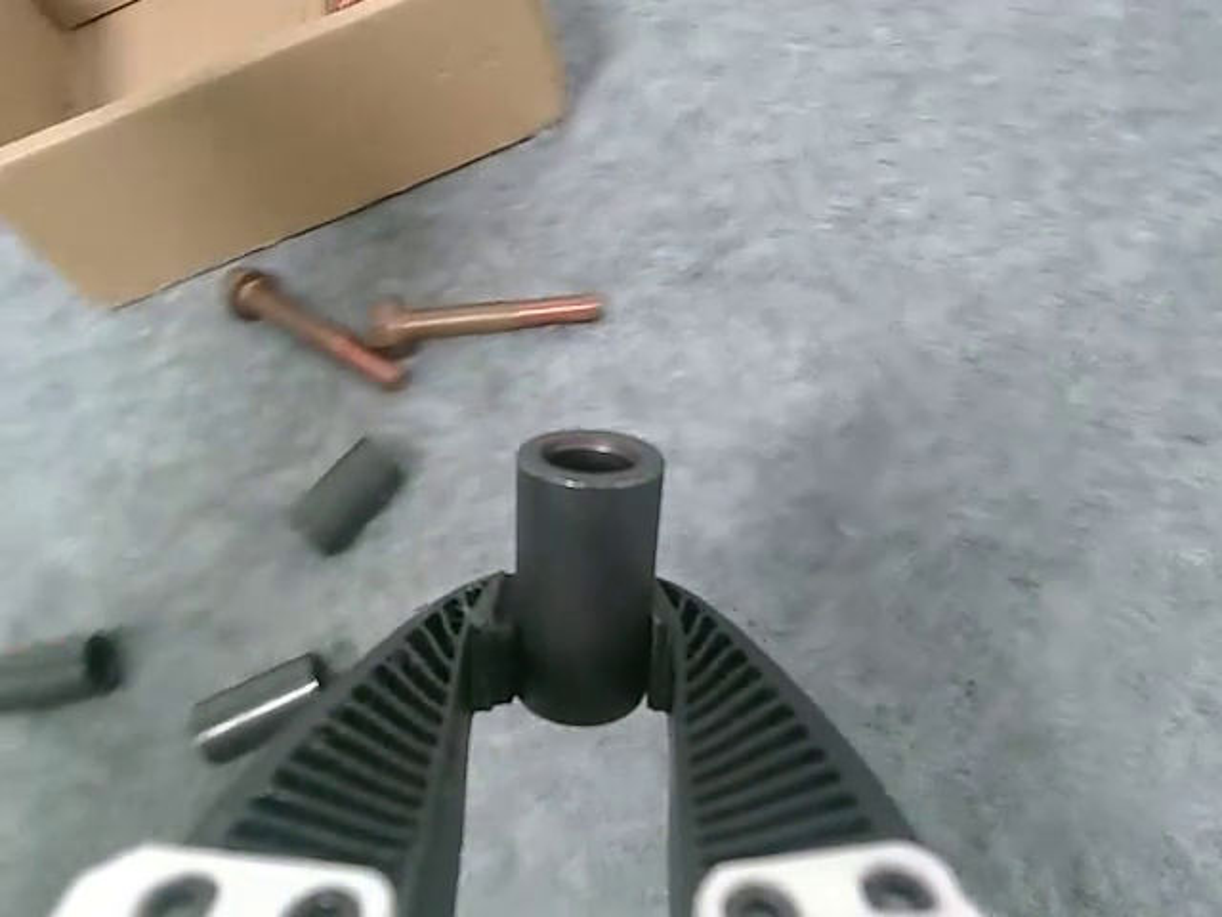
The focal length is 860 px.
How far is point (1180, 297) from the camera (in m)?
0.259
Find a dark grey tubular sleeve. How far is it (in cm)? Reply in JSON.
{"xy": [590, 553], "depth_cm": 11.5}
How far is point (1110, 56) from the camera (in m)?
0.306
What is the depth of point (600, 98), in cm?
33.0
